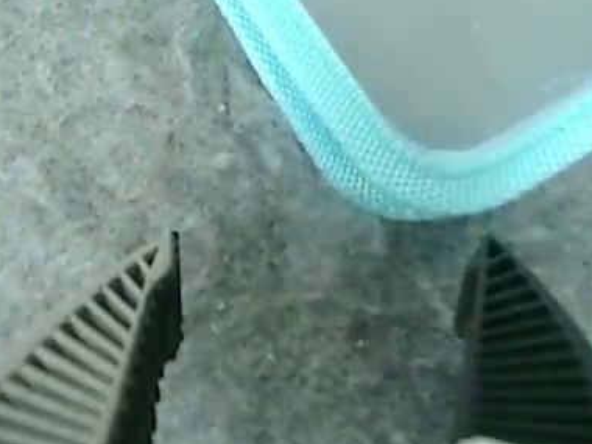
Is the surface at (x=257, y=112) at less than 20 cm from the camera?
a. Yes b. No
a. Yes
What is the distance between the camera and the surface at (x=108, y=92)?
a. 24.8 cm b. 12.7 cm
b. 12.7 cm
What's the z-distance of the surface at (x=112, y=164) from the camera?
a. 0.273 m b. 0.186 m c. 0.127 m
c. 0.127 m
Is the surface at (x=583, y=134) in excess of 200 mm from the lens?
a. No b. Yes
a. No
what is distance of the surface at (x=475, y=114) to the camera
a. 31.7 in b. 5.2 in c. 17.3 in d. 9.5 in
b. 5.2 in
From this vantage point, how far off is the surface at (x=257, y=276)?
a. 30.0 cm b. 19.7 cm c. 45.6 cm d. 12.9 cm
d. 12.9 cm
